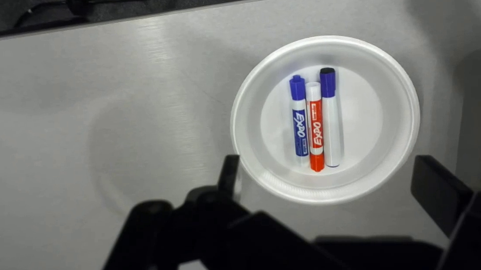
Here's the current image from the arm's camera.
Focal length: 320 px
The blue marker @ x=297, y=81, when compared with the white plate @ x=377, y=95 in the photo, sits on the left.
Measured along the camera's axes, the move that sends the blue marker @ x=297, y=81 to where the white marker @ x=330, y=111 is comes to 40mm to the right, 35mm down and 11mm forward.
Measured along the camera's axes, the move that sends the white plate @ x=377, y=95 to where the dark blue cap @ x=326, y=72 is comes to 65mm to the left, 24mm up and 21mm back.
